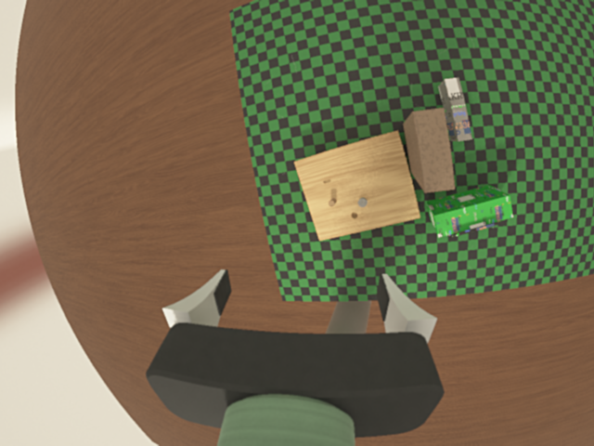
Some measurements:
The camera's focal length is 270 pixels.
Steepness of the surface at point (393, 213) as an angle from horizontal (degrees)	0
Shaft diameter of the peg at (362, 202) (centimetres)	1.3
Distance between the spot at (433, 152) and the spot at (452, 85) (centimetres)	16.4
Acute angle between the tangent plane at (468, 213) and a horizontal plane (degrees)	1
